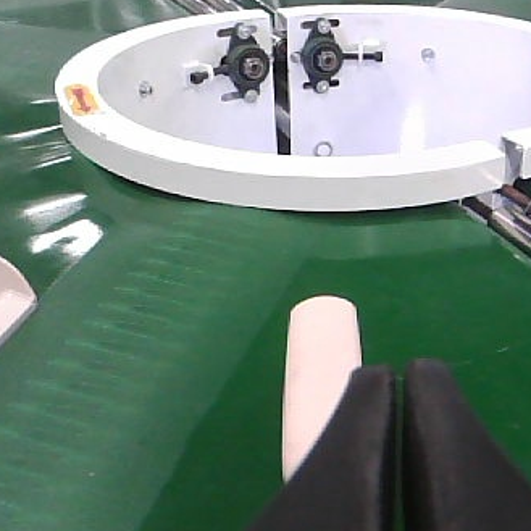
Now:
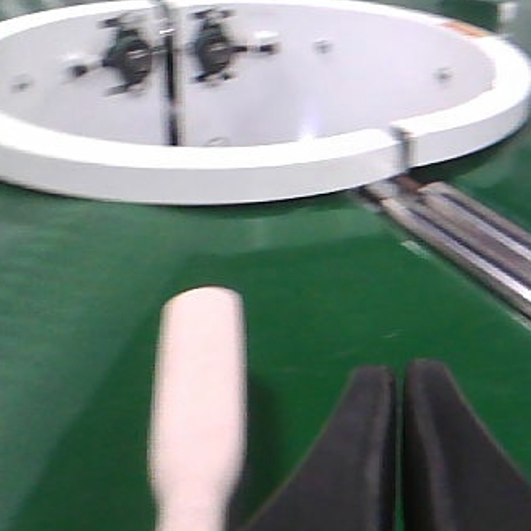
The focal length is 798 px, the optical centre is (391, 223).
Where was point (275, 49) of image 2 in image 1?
[381, 57]
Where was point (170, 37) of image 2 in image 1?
[281, 46]
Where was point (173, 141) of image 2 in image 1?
[283, 146]
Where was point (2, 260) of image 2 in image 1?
[135, 260]
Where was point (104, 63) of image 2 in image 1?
[219, 71]
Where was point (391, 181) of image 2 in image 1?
[499, 193]
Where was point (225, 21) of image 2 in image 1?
[333, 30]
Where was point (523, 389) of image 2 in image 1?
out of view
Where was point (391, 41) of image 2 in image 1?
[495, 49]
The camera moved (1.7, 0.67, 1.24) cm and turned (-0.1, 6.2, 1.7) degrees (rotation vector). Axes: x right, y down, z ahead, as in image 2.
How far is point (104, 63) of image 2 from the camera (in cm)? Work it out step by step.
Same point in image 1: (219, 71)
Lens distortion: small
With the camera's turn undone = (219, 71) rotated by (0.1, -6.2, -1.7) degrees = (121, 72)
Shift in x = 121 - 104 = 17 px
Pixels from centre = 121 - 391 = -270 px
Depth = (focal length * move right - pixels from centre * move ahead) / shift = (798 * 1.7 - (-270) * 1.24) / 17 = (1356.6 - (-334.8)) / 17 = 1691.4 / 17 = 99.5 cm
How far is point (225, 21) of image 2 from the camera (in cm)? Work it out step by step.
Same point in image 1: (333, 30)
Lens distortion: small
With the camera's turn undone = (333, 30) rotated by (0.1, -6.2, -1.7) degrees = (239, 29)
Shift in x = 239 - 225 = 14 px
Pixels from centre = 239 - 391 = -152 px
Depth = (focal length * move right - pixels from centre * move ahead) / shift = (798 * 1.7 - (-152) * 1.24) / 14 = (1356.6 - (-188.48)) / 14 = 1545.08 / 14 = 110.4 cm
